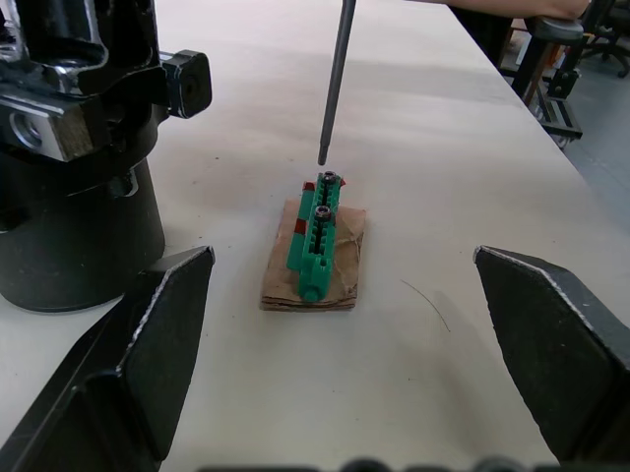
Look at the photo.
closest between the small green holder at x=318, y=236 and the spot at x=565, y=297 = The spot at x=565, y=297.
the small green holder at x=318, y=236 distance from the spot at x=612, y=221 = 11.9 cm.
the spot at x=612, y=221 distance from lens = 14.9 cm.
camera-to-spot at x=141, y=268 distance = 11.5 cm.
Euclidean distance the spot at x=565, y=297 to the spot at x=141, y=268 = 10.6 cm.
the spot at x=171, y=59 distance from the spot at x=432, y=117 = 17.3 cm.
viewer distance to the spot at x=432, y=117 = 22.2 cm.
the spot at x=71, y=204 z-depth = 8.7 cm.
